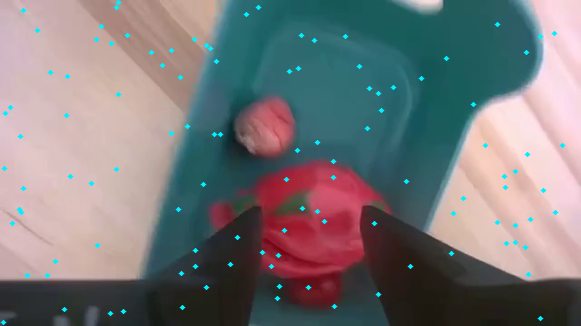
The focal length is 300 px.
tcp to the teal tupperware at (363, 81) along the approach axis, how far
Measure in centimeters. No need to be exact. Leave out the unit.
6
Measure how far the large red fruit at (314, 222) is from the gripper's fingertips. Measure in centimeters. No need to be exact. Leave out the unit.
1
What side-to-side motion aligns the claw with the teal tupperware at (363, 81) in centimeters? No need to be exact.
right 3
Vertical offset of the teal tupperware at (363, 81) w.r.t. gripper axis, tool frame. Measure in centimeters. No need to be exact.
up 4
